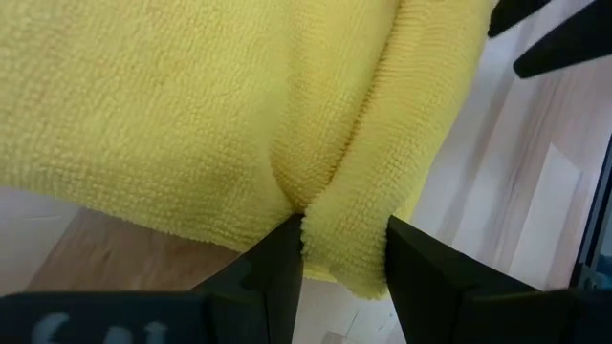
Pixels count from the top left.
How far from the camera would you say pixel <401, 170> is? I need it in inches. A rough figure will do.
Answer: 4 inches
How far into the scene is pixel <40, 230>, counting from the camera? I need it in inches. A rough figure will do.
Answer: 3 inches
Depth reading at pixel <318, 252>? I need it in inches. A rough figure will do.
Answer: 4 inches
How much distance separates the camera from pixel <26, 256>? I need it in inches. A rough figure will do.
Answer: 3 inches
